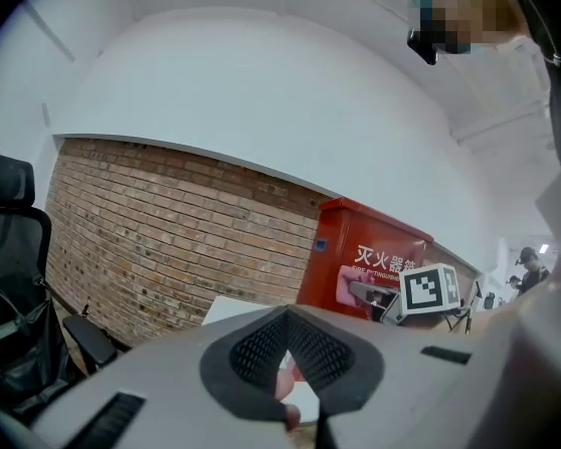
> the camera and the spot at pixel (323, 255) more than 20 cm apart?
Yes
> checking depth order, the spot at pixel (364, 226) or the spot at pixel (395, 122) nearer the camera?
spot at pixel (364, 226)
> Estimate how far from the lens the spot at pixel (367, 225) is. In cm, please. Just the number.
35.1
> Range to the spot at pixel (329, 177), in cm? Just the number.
72.8
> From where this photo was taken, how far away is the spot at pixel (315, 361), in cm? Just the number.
6.8
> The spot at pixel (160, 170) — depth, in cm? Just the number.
71.5
